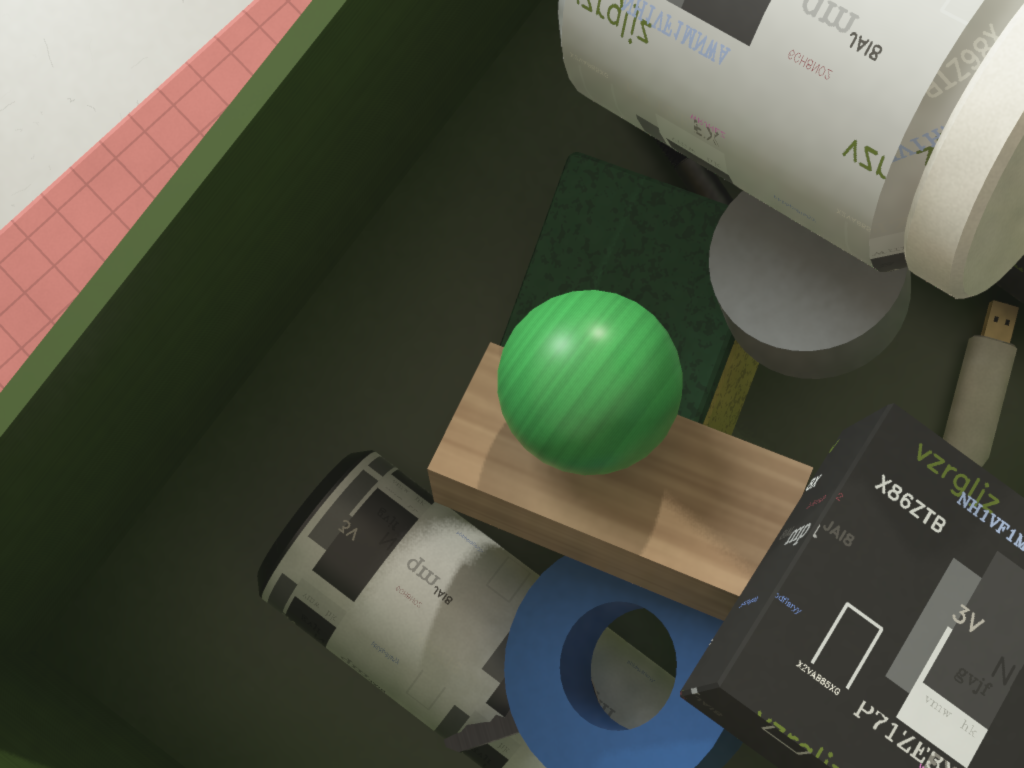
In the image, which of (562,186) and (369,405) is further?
(369,405)

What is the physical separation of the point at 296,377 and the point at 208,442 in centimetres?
3.3

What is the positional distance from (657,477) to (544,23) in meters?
0.190

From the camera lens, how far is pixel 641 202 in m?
0.467

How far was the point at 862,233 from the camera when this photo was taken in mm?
363

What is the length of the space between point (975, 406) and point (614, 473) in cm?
15.5

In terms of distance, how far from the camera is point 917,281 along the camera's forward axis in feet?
1.722

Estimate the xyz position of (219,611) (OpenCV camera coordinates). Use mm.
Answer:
(-89, 69, 512)

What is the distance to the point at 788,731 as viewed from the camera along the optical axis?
0.356 m

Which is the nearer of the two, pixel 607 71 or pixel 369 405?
pixel 607 71

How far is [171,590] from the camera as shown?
513mm

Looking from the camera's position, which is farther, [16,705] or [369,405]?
[369,405]

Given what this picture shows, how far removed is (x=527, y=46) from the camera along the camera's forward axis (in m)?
0.534

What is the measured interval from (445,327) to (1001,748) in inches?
8.81

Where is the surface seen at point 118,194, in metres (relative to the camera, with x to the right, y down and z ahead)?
(-0.124, -0.059, 0.531)

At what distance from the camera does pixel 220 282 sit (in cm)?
42.2

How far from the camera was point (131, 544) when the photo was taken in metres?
0.514
